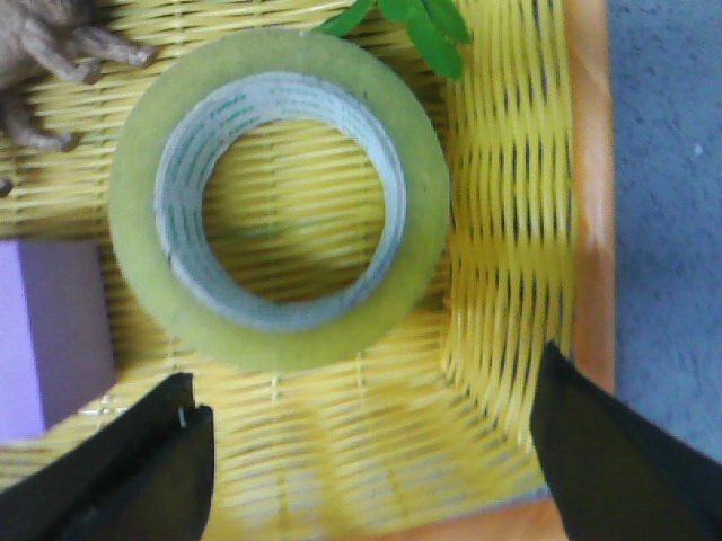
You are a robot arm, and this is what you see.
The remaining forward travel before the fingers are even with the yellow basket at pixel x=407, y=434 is 8 cm.
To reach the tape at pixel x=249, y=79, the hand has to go left.
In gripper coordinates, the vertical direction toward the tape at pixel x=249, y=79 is up.
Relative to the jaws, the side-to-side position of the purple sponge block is 10 cm left.
